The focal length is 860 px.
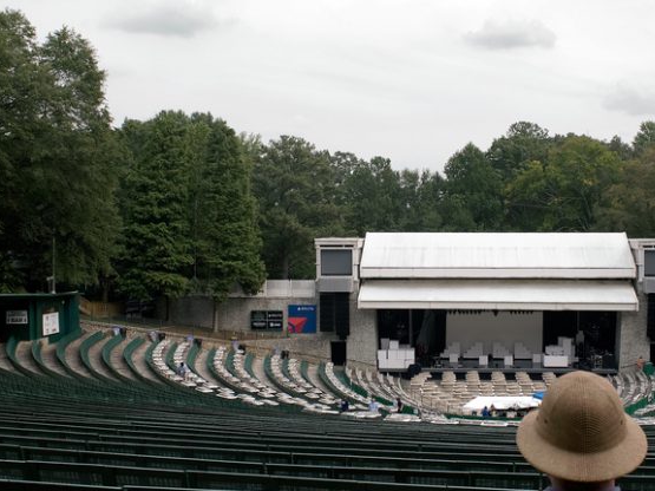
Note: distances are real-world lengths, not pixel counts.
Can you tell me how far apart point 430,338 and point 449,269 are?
537 centimetres

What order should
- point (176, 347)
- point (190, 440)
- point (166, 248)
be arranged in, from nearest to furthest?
point (190, 440), point (176, 347), point (166, 248)

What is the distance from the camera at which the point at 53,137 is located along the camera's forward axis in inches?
1343

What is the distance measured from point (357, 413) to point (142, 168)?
2272cm

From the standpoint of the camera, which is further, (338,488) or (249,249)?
(249,249)

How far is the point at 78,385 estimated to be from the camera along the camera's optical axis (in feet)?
66.6

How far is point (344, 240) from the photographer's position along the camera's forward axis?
40.5 meters

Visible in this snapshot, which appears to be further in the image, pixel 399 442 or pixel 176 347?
pixel 176 347

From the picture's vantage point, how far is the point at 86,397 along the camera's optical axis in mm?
17837

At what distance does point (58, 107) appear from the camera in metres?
34.2

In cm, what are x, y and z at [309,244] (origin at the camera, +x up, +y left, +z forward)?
(4, 105, 5265)

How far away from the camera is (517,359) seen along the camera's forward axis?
41.2 meters

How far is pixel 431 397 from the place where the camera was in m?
33.5

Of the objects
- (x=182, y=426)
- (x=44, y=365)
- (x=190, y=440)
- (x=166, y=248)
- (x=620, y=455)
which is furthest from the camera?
(x=166, y=248)

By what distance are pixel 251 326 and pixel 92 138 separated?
1267 cm

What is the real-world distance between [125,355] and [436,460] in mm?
23836

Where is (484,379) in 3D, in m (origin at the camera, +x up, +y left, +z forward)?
(-6.18, -7.24, 39.20)

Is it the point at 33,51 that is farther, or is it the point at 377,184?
the point at 377,184

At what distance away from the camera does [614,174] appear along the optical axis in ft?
194

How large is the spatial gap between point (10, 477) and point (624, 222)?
48.3 metres

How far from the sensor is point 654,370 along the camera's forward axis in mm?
37752

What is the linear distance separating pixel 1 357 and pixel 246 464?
21.7m

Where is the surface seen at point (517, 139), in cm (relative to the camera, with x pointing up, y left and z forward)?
(944, -1698, 7578)
